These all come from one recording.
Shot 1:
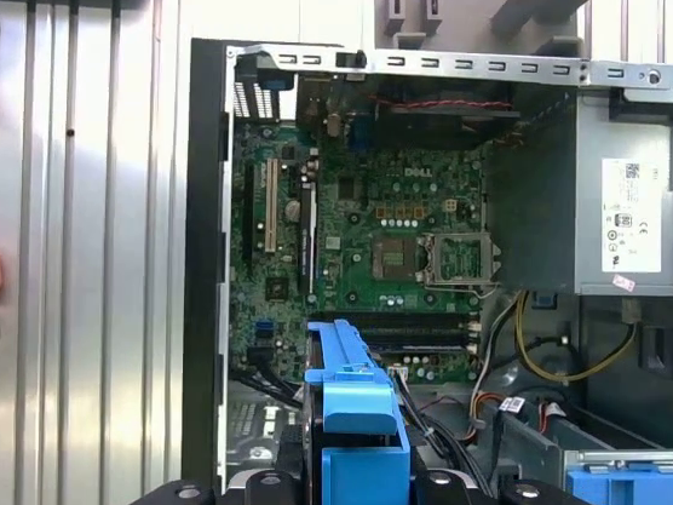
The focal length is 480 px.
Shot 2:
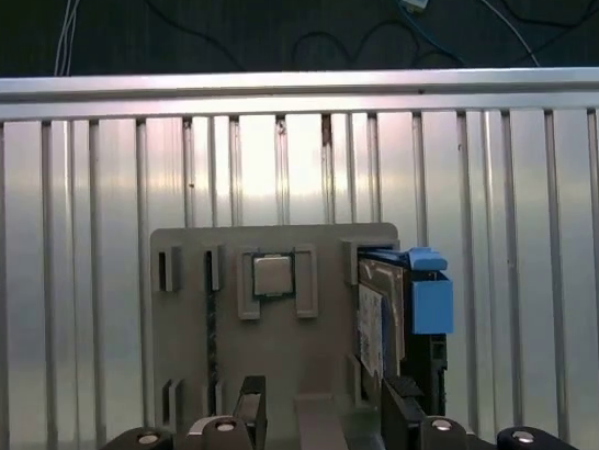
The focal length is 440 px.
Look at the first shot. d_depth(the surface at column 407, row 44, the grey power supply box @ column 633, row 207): 112 mm
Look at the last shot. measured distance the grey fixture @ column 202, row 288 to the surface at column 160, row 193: 88 mm
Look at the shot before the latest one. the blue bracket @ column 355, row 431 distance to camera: 115 mm
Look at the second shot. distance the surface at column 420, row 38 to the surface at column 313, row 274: 1116 mm
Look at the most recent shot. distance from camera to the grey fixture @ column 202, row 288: 359 mm
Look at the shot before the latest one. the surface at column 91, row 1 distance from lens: 462 mm
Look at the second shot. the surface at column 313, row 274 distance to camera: 355 mm
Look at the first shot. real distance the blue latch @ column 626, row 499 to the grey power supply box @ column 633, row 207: 196 mm
